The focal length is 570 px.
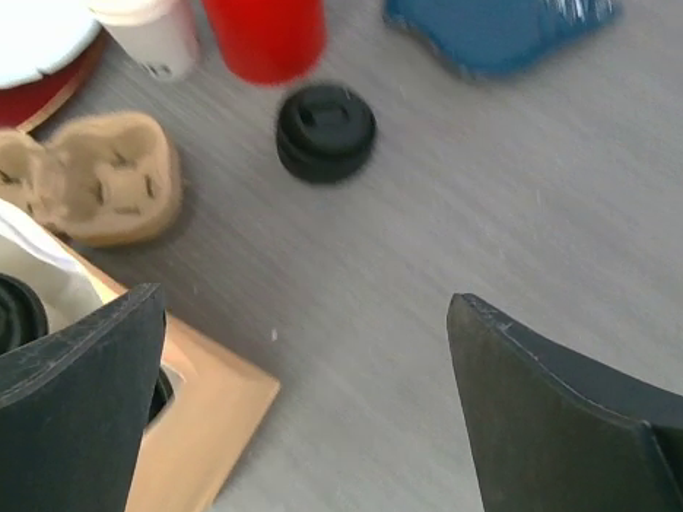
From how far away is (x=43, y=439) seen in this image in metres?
0.083

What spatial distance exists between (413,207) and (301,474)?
0.800ft

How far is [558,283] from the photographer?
0.495 metres

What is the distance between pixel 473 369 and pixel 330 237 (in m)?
0.383

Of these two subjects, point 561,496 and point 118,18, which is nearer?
point 561,496

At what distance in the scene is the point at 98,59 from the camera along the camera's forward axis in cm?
54.5

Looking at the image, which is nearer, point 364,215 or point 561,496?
point 561,496

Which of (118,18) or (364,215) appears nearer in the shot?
(118,18)

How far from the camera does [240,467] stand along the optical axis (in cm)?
46.3

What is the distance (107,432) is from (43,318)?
0.960 feet

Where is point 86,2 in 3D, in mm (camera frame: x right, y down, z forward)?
(-198, -197, 425)

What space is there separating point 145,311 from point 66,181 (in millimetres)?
384

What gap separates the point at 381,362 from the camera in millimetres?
481

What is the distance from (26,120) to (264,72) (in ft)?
0.740

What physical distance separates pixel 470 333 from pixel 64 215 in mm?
415

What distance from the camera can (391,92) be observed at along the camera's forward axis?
21.22 inches

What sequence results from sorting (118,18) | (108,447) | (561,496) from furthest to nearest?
(118,18), (108,447), (561,496)

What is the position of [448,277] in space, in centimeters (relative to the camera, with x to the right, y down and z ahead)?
(9.2, 1.8, 49.7)

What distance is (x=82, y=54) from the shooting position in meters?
0.523

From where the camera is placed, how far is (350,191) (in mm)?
516

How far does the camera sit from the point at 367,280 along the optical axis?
497 millimetres

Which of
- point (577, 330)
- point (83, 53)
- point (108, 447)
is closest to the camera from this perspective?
point (108, 447)

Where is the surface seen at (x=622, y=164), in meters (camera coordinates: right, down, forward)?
(0.252, -0.083, 0.519)
